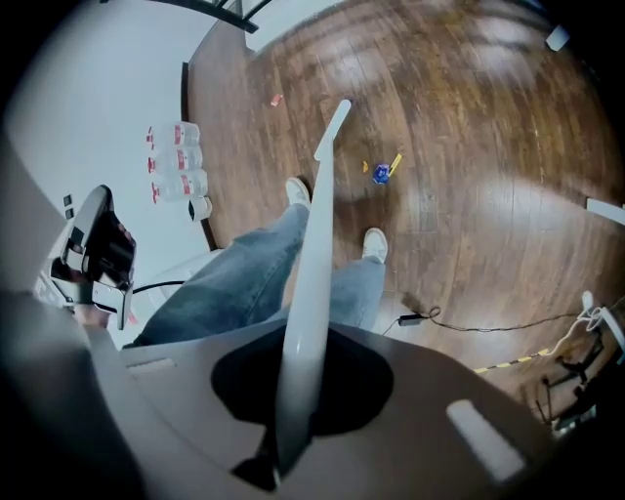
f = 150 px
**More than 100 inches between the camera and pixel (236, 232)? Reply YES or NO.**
NO

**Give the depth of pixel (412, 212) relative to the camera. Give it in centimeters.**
That's 50.4 centimeters.

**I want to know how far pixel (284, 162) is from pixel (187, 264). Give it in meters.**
They're about 1.335 meters apart.

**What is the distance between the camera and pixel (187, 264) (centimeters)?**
120.8 centimeters.

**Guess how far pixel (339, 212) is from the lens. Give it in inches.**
Estimated at 26.5 inches.

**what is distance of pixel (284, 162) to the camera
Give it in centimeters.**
I'd say 72.5 centimeters.

